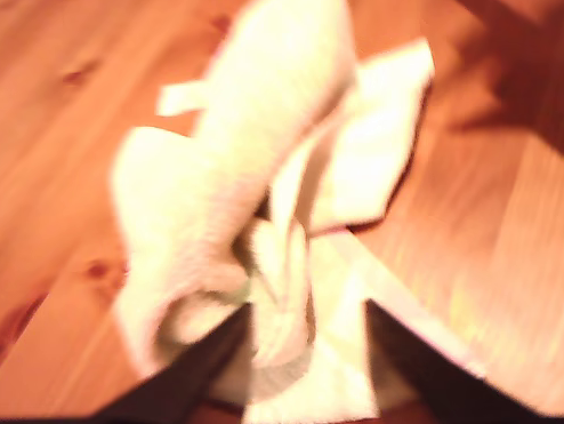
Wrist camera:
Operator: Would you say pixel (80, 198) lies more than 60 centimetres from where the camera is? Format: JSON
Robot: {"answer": false}
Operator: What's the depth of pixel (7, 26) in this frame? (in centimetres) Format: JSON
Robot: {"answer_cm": 49.7}
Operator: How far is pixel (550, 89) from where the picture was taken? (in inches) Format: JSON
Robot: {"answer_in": 11.7}
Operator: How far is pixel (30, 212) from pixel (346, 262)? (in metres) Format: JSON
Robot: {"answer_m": 0.226}
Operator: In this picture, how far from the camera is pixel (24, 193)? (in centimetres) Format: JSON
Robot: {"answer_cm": 37.2}
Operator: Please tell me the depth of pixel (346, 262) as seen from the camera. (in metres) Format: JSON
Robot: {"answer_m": 0.274}
